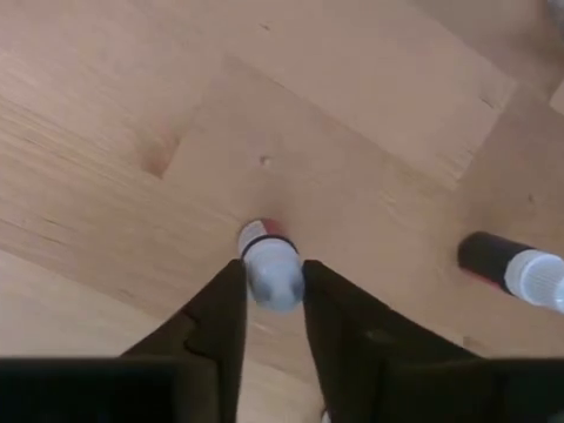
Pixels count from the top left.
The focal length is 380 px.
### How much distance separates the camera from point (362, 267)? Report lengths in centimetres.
~14.8 cm.

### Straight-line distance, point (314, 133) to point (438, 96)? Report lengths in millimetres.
~48 mm.

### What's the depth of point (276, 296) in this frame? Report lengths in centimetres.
~9.5 cm.

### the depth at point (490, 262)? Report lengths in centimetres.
~14.5 cm.

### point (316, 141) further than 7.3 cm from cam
Yes.

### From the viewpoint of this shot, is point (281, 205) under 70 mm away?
No.

